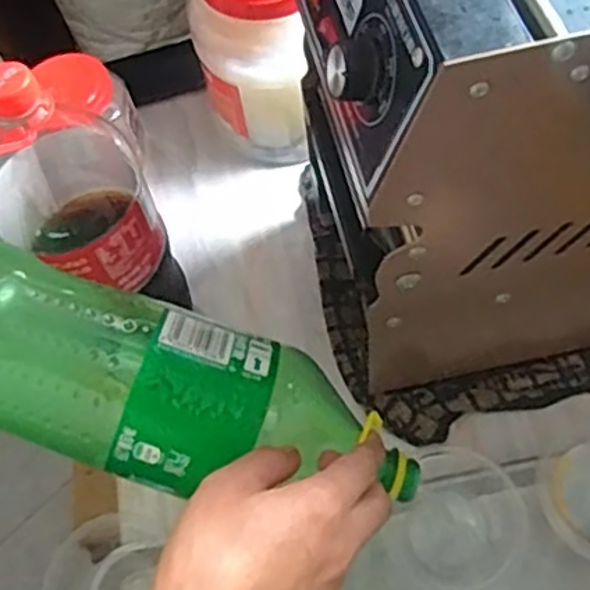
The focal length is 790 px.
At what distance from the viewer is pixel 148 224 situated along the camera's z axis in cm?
55.6

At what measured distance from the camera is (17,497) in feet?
4.907

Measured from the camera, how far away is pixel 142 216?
1.772ft

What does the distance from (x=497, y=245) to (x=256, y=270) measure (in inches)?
12.41

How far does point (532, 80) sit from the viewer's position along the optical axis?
0.341m

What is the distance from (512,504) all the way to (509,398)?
8.0cm

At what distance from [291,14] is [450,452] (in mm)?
373

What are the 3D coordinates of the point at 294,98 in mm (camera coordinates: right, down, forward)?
(-1, -185, 720)

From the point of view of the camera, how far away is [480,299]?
66.6 cm

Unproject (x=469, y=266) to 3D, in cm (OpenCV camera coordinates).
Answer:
(10.6, -2.0, 49.0)

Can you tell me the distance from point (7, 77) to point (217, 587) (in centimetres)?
28.7

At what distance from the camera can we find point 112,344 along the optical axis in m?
0.469

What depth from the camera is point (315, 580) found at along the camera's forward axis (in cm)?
38.4

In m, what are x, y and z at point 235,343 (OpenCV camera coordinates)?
(-0.036, 0.026, 0.479)

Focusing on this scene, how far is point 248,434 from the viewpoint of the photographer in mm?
459

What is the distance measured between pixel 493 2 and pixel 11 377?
323 millimetres

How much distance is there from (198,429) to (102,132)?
23.7cm

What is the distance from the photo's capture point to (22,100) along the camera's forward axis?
0.437 meters
